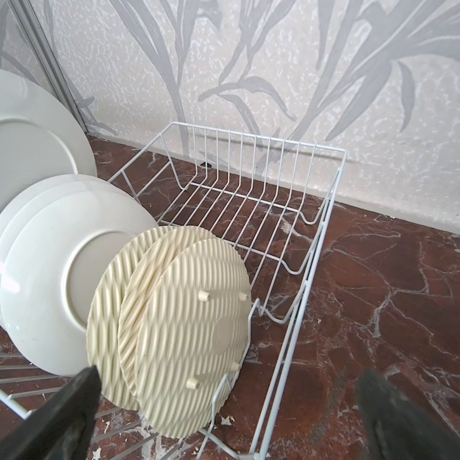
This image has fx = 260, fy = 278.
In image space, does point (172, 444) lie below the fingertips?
Yep.
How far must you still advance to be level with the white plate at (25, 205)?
Estimated 184 millimetres.
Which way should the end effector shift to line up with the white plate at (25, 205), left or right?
I'm going with left.
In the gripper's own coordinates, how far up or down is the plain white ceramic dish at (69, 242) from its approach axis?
It's 39 millimetres down in the gripper's frame.
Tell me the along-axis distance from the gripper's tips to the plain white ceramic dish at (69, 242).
Still 169 millimetres.
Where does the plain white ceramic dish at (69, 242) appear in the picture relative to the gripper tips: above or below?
In the picture, the plain white ceramic dish at (69, 242) is above the gripper tips.
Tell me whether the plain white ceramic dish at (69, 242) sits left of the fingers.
yep
